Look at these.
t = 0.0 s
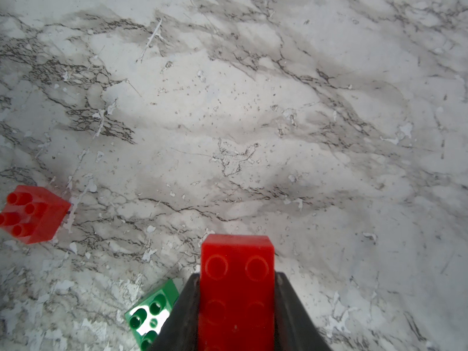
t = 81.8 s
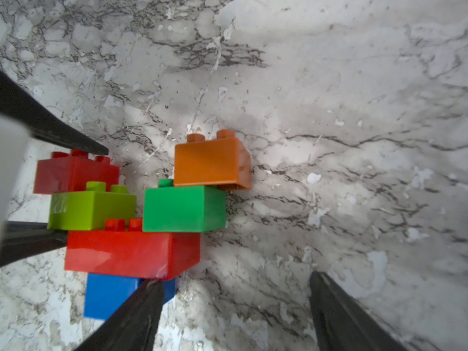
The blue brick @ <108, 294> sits 96 millimetres from the camera.
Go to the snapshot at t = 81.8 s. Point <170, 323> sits 115 millimetres from the camera.
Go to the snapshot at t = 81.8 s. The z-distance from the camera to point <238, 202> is 115 millimetres.
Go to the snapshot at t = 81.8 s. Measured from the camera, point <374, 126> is 103 millimetres away.
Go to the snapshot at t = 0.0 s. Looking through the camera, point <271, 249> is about 83 millimetres away.
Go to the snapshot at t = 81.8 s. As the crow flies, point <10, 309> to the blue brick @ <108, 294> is 127 millimetres.
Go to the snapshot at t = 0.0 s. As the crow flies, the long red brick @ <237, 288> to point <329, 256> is 111 millimetres.
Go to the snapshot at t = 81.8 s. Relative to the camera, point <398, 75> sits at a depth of 104 millimetres.
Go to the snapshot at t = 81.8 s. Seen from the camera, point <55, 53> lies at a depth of 179 millimetres.
